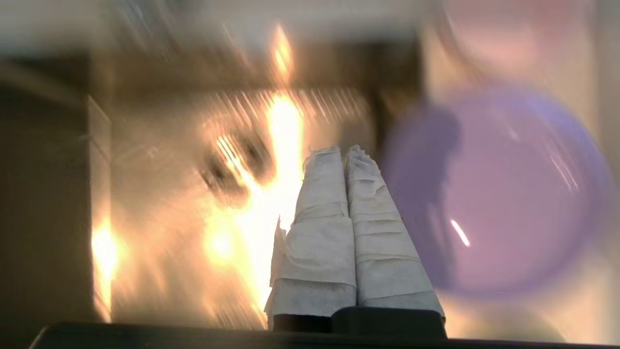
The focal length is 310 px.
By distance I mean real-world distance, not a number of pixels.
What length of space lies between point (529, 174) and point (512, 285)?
107 millimetres

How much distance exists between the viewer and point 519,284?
28.8 centimetres

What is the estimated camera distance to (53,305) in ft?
1.465

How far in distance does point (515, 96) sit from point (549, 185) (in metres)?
0.093

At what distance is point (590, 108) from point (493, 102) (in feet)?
0.313

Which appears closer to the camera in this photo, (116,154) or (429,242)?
(429,242)

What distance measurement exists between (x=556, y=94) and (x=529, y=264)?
0.174m

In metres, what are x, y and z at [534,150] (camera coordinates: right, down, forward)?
(0.220, -0.024, 0.303)

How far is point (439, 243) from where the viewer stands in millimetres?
298

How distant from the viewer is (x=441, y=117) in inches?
12.46

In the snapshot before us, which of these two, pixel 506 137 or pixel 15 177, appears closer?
pixel 506 137

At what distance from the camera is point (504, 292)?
291mm

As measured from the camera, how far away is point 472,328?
0.984 feet

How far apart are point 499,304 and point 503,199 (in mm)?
100

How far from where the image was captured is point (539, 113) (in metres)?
0.301

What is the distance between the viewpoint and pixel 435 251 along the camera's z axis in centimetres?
29.7

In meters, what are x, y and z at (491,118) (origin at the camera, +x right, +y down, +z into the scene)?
(0.182, -0.057, 0.310)

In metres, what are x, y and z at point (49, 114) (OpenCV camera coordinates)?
(-0.391, -0.092, 0.466)

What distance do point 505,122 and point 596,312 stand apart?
0.663 feet

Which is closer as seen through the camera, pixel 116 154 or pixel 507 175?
pixel 507 175

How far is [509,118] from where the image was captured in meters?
0.306
